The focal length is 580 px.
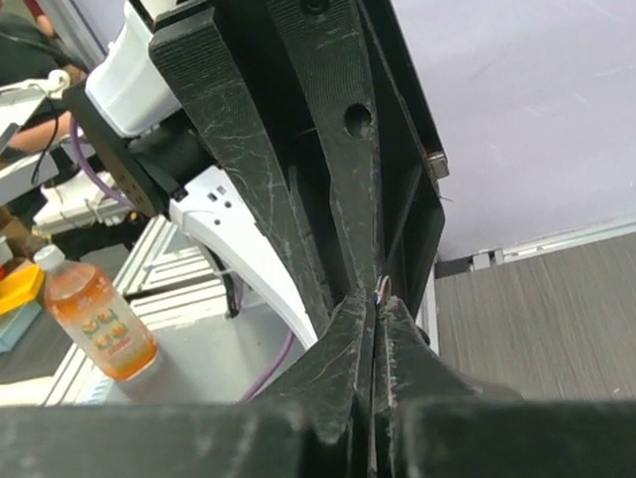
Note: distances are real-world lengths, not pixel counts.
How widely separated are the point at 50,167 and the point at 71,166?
2.8cm

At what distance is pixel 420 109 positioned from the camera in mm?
205

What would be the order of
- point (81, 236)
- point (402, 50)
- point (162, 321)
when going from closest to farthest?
point (402, 50)
point (162, 321)
point (81, 236)

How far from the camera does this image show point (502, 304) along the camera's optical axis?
0.664 metres

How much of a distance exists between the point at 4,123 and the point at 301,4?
49.8 centimetres

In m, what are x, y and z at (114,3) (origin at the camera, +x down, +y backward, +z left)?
(-0.281, -0.722, 0.239)

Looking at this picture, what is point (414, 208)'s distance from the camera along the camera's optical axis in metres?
0.201

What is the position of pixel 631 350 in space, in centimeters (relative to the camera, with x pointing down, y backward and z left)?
(11.1, -54.5, -31.2)

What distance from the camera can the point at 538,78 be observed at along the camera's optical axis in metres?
0.662

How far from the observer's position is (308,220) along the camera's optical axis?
171 millimetres

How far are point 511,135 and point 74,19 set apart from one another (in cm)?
54.7

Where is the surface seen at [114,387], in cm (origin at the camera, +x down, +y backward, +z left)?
(20.3, -83.3, 27.4)

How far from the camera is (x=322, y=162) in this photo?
18.4 cm

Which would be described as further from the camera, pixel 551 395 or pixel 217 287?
pixel 217 287

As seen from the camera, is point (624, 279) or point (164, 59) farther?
point (624, 279)

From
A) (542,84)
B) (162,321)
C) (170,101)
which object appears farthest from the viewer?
(162,321)

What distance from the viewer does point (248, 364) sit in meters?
0.760

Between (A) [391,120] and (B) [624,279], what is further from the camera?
(B) [624,279]

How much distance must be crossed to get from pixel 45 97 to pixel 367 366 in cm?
55.3

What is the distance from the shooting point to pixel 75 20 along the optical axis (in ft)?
2.392

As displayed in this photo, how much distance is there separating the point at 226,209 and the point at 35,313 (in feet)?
8.665

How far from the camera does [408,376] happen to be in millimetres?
91

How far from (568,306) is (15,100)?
60.1cm
